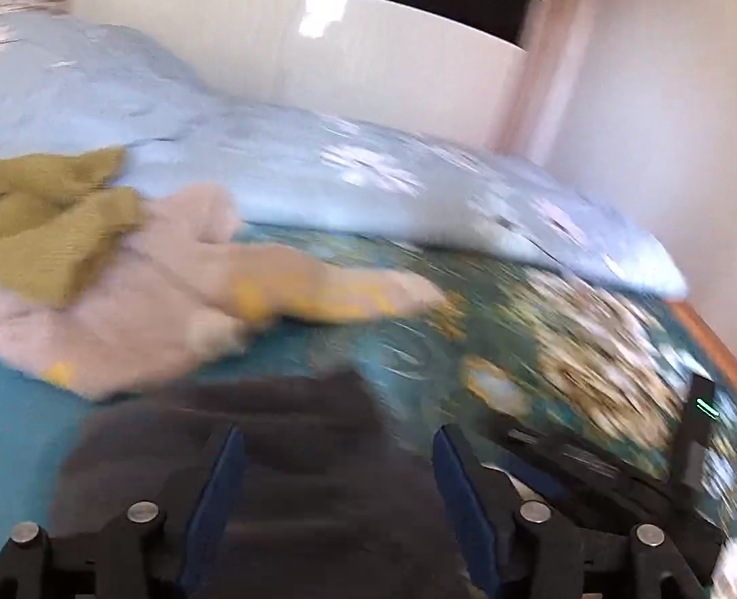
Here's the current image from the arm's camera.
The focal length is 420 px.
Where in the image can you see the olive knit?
column 52, row 225
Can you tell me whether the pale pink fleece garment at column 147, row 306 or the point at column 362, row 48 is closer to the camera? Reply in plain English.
It looks like the pale pink fleece garment at column 147, row 306 is nearer.
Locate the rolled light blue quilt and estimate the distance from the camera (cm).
column 269, row 158, 75.0 cm
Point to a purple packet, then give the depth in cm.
I can't see the purple packet here.
